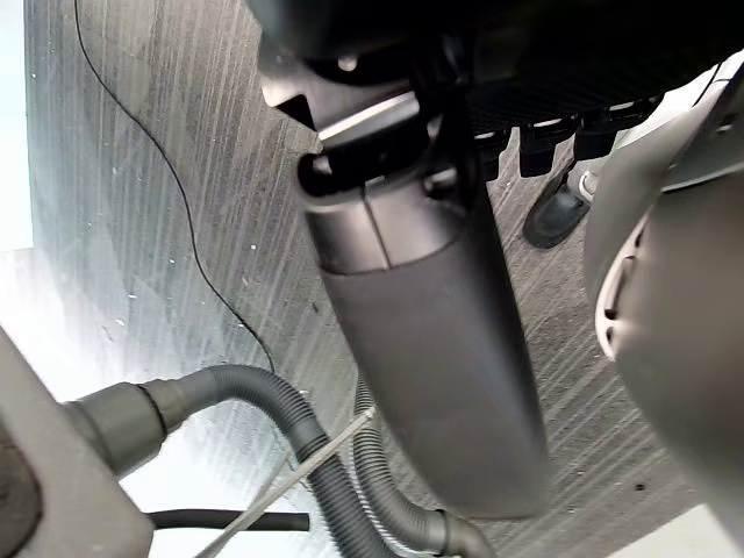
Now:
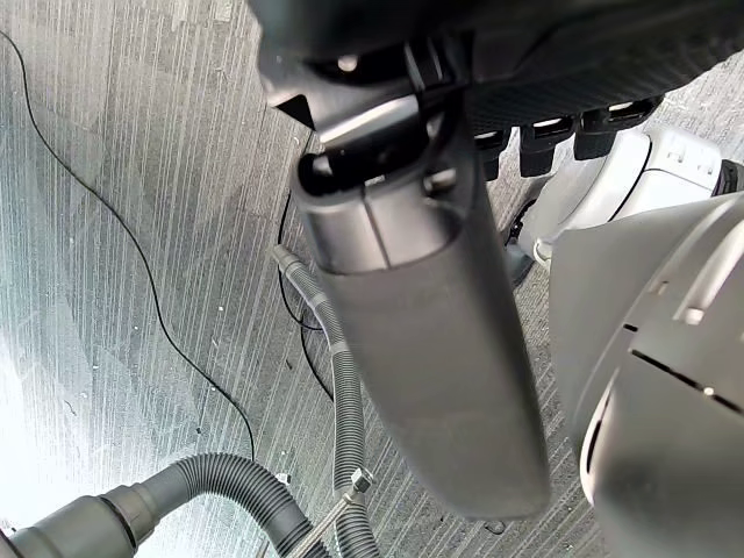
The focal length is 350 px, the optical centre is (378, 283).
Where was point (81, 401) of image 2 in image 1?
[118, 328]
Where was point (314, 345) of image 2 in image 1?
hidden
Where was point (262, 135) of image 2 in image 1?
hidden
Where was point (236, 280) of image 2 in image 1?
[270, 220]
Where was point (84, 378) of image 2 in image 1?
[121, 306]
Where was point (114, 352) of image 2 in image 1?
[150, 283]
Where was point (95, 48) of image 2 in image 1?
out of view
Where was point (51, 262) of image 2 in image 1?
[95, 190]
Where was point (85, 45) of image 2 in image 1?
out of view
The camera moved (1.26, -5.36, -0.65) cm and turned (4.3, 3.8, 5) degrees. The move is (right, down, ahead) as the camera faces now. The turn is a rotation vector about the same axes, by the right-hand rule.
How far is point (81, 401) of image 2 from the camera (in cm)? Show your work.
In image 1: (118, 328)
Lens distortion: small
With the camera's turn undone = (118, 328) rotated by (-4.3, -3.8, -5) degrees = (82, 383)
Disparity in y = 383 − 401 = -18 px
Pixels from centre = 383 − 283 = 100 px
Depth = (focal length × move down − pixels from centre × move ahead) / disparity = (350 × (-5.36) − 100 × (-0.65)) / (-18) = (-1876 − (-65)) / (-18) = -1811 / (-18) = 100.6 cm
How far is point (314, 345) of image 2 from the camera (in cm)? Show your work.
In image 1: hidden, so can't triangulate
Estimated depth ≈ 78.8 cm
